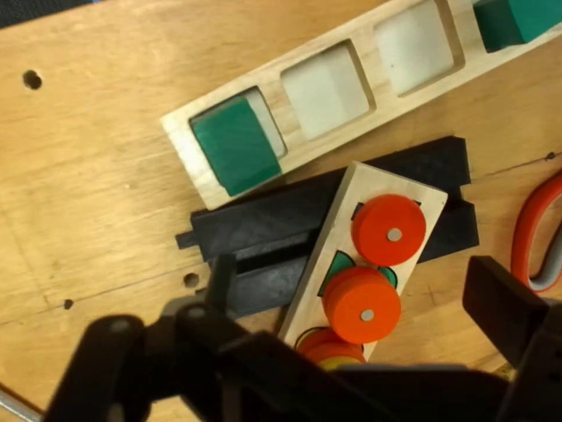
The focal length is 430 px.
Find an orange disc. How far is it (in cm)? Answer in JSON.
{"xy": [362, 305], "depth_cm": 21.2}
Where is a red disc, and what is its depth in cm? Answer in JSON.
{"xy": [385, 225], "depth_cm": 20.9}
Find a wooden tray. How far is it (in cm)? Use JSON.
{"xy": [375, 68], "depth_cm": 21.9}
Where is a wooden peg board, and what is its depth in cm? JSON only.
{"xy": [375, 182], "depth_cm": 21.4}
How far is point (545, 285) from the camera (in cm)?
26.5
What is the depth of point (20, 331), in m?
0.245
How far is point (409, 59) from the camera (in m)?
0.228
